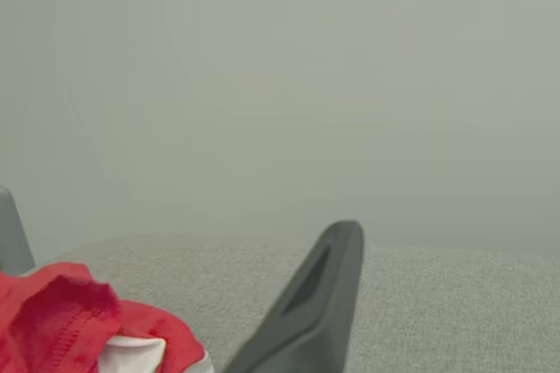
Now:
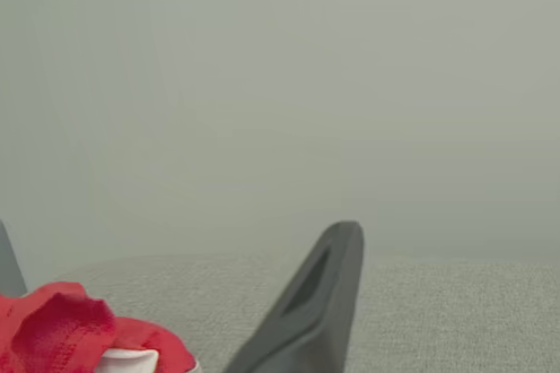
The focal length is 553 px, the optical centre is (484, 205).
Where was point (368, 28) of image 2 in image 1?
[390, 9]
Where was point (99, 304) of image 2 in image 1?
[104, 288]
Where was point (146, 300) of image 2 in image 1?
[154, 282]
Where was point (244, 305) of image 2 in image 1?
[256, 292]
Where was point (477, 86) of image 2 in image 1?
[499, 73]
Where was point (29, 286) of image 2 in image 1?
[35, 262]
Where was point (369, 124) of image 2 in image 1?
[387, 108]
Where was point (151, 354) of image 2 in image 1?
[158, 342]
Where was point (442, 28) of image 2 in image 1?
[466, 11]
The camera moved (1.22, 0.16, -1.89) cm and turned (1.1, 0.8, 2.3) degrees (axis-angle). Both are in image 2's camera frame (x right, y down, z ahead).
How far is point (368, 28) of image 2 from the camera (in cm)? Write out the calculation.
Match in image 1: (390, 9)
Lens distortion: small
With the camera's turn undone = (390, 9) rotated by (-1.1, -0.8, -2.3) degrees = (375, 24)
Shift in x = 375 - 368 = 7 px, too small to triangulate
Depth by eye: about 63.0 cm
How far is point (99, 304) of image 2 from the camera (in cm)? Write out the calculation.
Match in image 1: (104, 288)
Lens distortion: too large to triangulate
Depth by eye: about 25.6 cm
